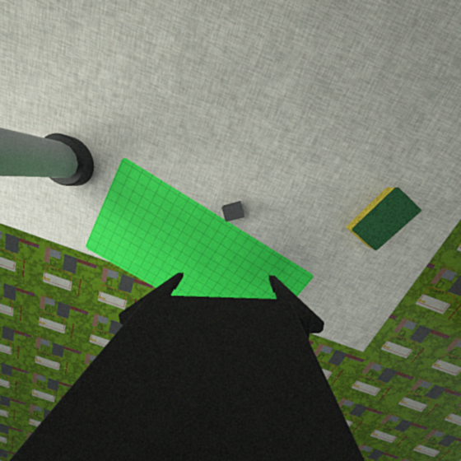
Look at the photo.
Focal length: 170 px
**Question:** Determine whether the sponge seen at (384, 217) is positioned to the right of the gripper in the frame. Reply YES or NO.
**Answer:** YES

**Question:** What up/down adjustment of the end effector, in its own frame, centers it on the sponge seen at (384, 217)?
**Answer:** The sponge seen at (384, 217) is 3.0 cm up.

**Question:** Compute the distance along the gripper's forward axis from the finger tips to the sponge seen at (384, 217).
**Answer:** Looks like 16.4 cm.

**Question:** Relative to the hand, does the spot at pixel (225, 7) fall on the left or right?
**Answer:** Easy: left.

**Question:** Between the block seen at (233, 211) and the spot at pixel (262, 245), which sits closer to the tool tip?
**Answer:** Should be the block seen at (233, 211).

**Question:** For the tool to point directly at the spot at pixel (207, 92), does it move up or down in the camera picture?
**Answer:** Move up in the image.

